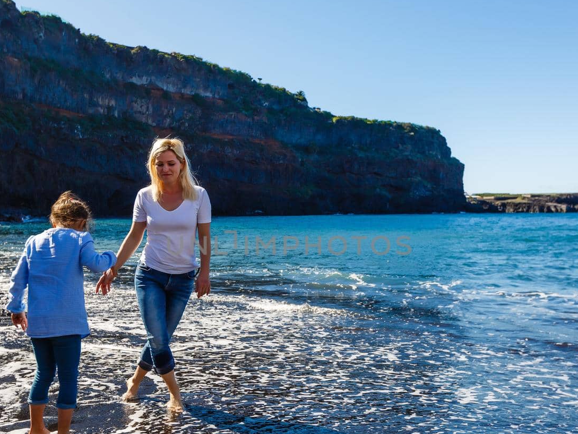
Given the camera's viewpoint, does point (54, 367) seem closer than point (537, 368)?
Yes

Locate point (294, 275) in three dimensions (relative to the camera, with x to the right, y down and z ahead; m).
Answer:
(0.17, 1.79, 15.74)

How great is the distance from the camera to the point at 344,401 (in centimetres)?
457

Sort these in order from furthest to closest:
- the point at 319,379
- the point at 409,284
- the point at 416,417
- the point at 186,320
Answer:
the point at 409,284 → the point at 186,320 → the point at 319,379 → the point at 416,417

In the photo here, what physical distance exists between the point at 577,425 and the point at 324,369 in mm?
2423

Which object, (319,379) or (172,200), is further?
(319,379)

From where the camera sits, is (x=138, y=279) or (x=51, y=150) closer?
(x=138, y=279)

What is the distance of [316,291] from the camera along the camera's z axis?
12498mm

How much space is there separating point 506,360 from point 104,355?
15.5ft

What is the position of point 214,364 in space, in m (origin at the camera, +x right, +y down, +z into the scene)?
(-0.81, 1.60, 5.63)

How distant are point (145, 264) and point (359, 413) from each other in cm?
211

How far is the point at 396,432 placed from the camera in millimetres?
3839

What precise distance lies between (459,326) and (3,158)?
69494 mm

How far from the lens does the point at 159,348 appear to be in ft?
13.1

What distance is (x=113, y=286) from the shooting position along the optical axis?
41.6ft

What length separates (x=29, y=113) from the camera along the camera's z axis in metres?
73.2

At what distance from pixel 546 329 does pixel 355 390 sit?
4.99m

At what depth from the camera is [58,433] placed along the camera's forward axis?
3.37m

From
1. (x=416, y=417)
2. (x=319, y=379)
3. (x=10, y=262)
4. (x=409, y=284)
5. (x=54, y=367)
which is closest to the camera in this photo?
(x=54, y=367)

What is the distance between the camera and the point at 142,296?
3986mm

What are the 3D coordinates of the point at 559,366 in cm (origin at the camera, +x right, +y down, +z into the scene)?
(318, 176, 611)

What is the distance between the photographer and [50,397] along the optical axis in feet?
14.1

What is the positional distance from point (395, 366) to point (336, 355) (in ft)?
2.52
